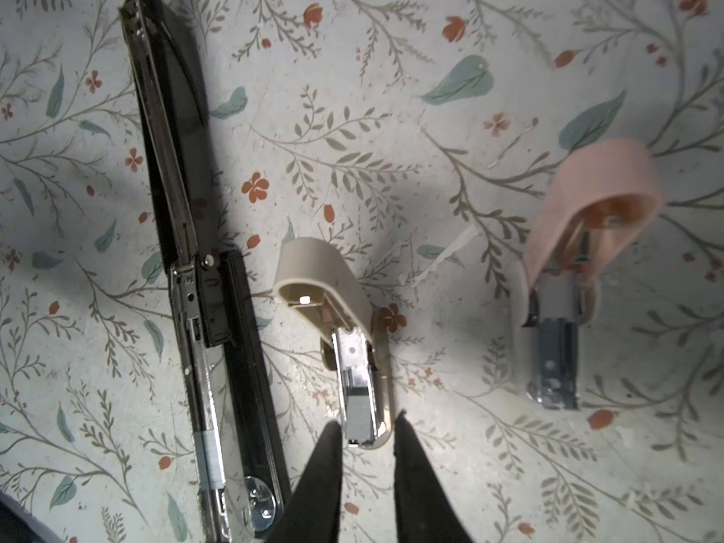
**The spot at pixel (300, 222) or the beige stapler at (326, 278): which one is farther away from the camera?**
The more distant is the spot at pixel (300, 222).

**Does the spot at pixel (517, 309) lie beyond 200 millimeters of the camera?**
no

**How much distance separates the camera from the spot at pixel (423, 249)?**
15.4 centimeters, roughly.

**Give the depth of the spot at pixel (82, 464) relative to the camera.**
The spot at pixel (82, 464) sits about 22.2 centimeters away.

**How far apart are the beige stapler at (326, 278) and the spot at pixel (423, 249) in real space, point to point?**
Straight line: 7.2 centimeters.

